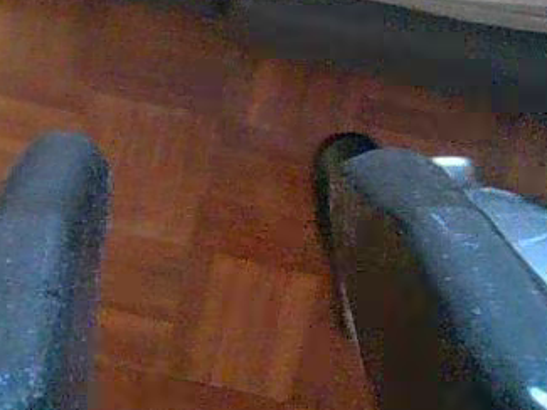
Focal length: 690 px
the surface at [320, 392] depth estimate (centimeters) = 71.8
Euclidean distance the surface at [229, 168] to the surface at [105, 86] (centimeters) = 14.6
camera range to the surface at [327, 380] (centimeters) = 71.6
the surface at [105, 86] z distance from camera (centimeters) = 64.3
